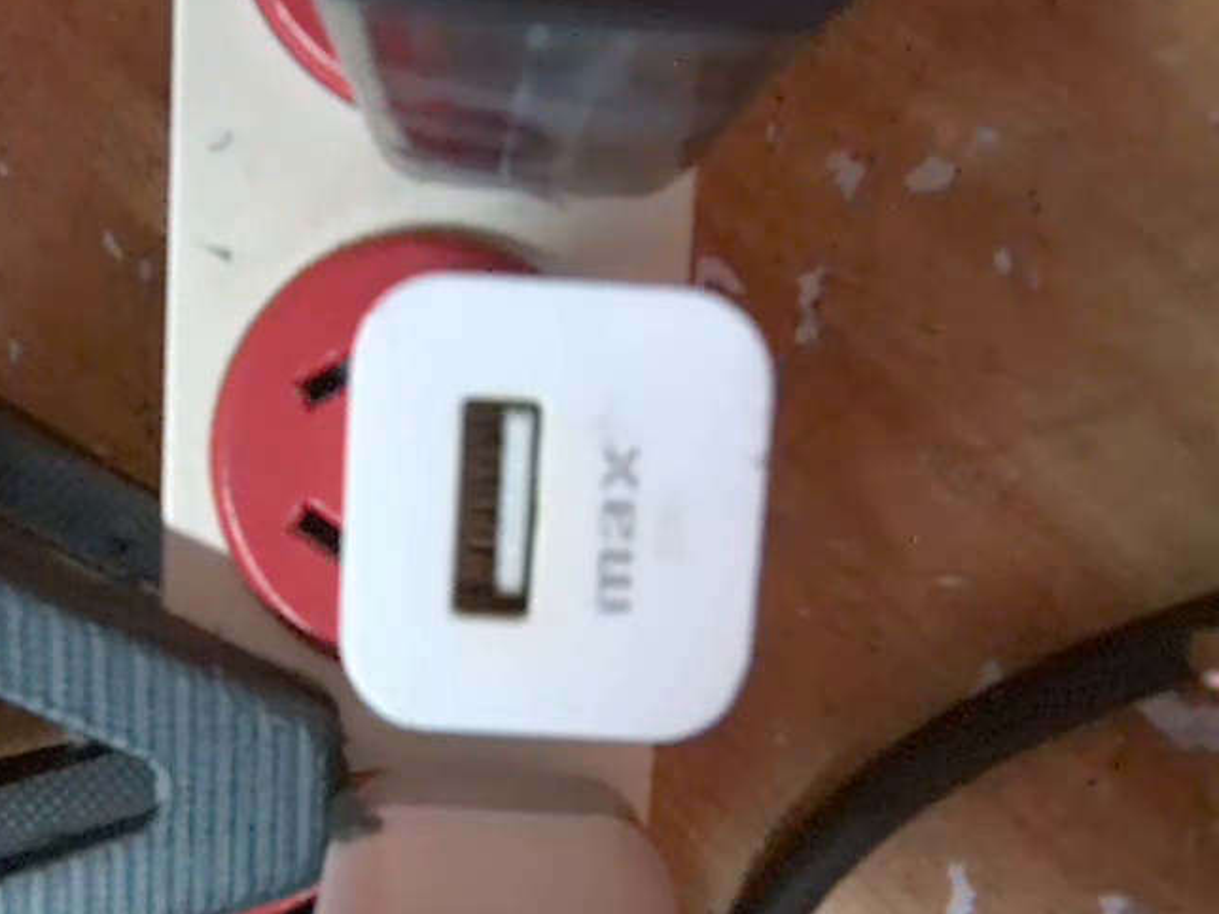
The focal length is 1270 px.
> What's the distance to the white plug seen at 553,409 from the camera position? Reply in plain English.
80 mm.
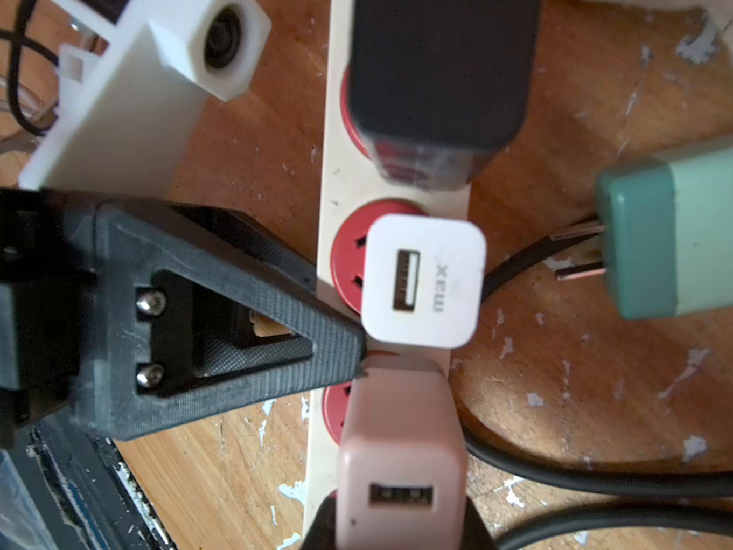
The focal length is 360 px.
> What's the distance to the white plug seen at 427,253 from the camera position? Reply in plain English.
81 mm.
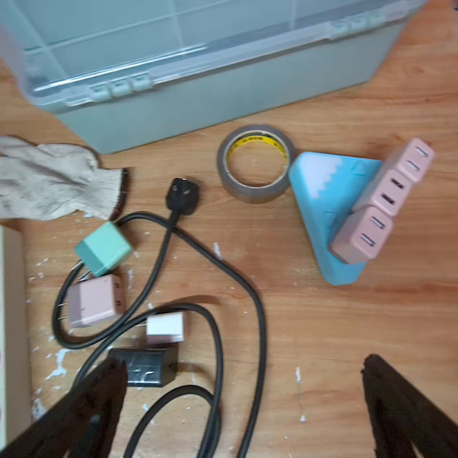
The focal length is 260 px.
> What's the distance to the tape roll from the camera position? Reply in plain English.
335 mm.
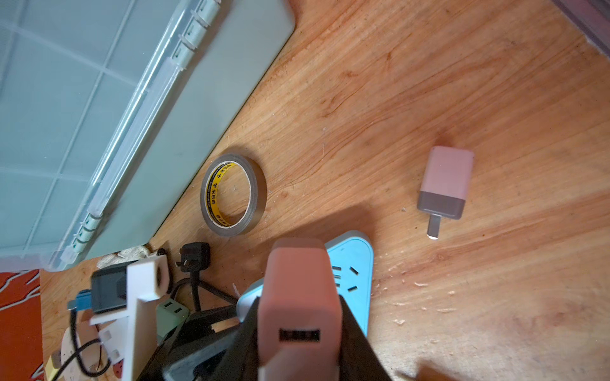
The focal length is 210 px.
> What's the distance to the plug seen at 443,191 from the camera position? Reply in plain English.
145 mm.
